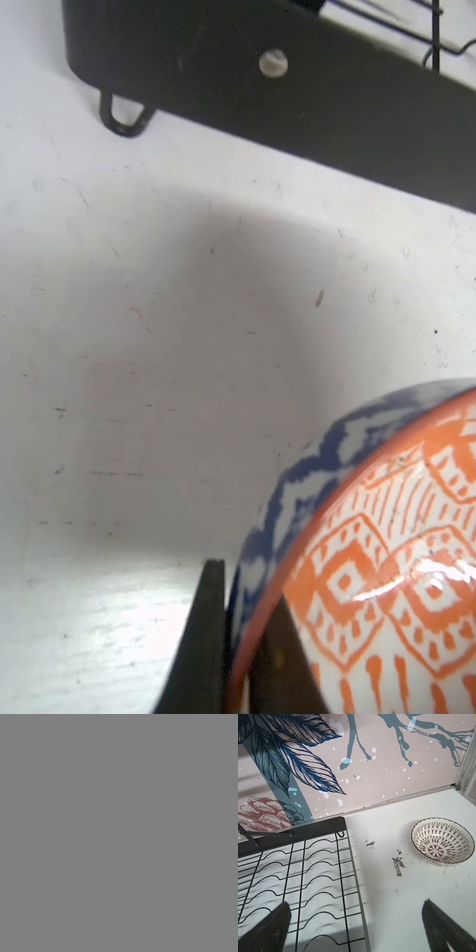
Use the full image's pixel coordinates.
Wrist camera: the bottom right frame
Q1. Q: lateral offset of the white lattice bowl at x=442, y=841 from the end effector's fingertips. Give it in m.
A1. 0.208 m to the right.

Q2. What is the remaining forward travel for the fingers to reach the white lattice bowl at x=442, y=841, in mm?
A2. Approx. 208 mm.

